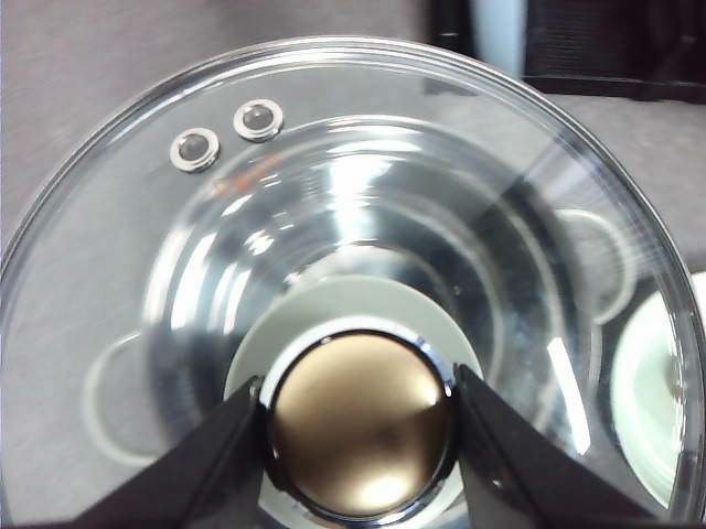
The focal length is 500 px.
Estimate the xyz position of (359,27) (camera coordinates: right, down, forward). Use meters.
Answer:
(-0.007, -0.213, 0.452)

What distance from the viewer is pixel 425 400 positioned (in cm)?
10.7

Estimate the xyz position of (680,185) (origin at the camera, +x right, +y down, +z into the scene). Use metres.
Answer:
(0.273, -0.068, 0.439)

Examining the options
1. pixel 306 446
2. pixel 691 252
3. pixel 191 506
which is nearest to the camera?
pixel 191 506

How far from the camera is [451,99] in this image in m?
0.176

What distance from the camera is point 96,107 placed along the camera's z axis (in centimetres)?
42.8

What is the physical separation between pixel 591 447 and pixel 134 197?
0.287 m

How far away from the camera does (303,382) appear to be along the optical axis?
107 millimetres

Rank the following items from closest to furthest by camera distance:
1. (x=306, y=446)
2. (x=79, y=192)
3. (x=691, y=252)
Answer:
1. (x=306, y=446)
2. (x=79, y=192)
3. (x=691, y=252)

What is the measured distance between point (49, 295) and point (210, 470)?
0.117 m

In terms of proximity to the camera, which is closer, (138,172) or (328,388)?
(328,388)

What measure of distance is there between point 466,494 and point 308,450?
0.115ft

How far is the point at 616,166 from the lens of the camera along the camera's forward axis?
6.91 inches

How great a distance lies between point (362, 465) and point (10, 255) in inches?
5.08

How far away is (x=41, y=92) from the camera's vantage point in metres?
0.428

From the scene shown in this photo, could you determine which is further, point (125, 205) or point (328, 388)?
point (125, 205)

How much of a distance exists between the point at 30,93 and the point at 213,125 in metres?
0.361

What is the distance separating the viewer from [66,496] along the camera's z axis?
17.3 cm

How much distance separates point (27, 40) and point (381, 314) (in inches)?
18.73

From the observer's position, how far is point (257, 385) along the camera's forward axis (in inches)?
4.52

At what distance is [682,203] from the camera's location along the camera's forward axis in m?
0.436

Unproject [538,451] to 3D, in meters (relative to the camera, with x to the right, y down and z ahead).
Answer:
(0.030, 0.033, 0.088)

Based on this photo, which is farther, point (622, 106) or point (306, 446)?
point (622, 106)
